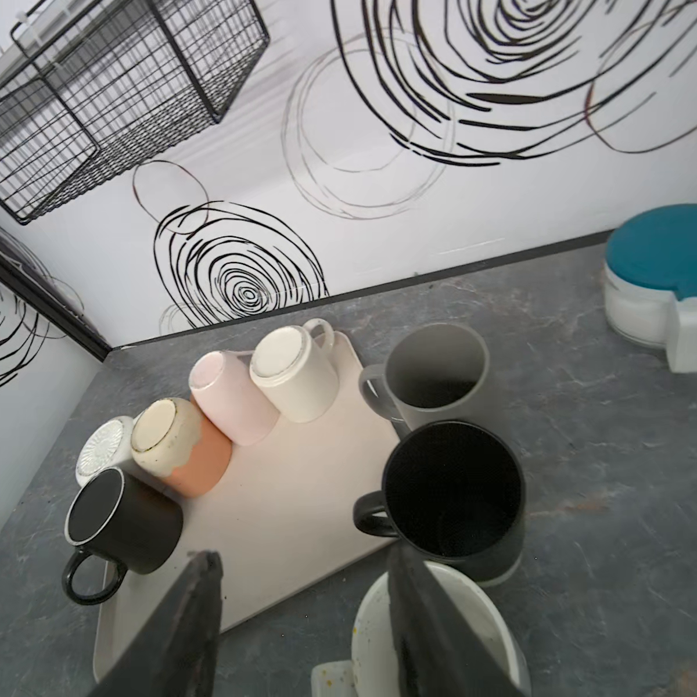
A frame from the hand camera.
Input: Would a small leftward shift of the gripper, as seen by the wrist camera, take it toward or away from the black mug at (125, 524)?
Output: toward
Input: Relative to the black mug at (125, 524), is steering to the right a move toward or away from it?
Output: away from
